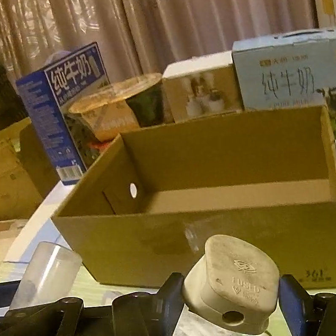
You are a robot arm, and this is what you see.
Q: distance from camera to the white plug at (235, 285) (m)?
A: Estimated at 0.114 m.
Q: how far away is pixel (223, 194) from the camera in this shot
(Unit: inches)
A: About 20.2 in.
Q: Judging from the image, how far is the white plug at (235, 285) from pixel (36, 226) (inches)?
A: That's roughly 24.3 in.
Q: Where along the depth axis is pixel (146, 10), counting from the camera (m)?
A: It's roughly 1.425 m from the lens.
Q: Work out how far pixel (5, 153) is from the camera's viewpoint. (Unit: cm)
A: Depth: 122.0 cm.
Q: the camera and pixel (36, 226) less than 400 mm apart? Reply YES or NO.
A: NO
